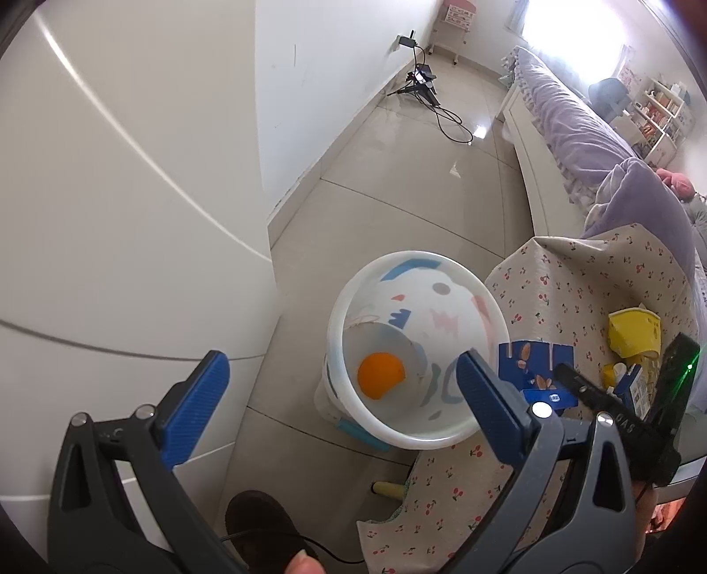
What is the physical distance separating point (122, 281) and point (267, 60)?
1.104 ft

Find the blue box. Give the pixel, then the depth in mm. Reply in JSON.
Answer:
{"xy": [537, 371], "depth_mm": 190}

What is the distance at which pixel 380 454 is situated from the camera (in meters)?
0.428

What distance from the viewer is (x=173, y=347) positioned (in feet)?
0.508

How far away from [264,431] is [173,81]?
50.4cm

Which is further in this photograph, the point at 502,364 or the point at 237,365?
the point at 237,365

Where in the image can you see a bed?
(575,133)

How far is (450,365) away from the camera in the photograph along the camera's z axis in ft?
1.044

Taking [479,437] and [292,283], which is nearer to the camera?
[479,437]

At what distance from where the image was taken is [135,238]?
0.317ft

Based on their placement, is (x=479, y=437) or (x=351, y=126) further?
(x=351, y=126)

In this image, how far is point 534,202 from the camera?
2.428 feet

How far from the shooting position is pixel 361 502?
377mm

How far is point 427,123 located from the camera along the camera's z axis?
998mm

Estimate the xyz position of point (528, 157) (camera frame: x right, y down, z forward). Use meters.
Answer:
(0.753, -0.487, 0.831)

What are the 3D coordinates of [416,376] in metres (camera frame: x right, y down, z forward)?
(0.110, 0.147, 0.377)

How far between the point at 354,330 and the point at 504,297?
0.221m

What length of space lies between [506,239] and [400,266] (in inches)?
26.49

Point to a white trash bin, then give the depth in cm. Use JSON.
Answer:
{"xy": [446, 305], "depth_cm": 30.6}

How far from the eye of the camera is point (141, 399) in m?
0.121
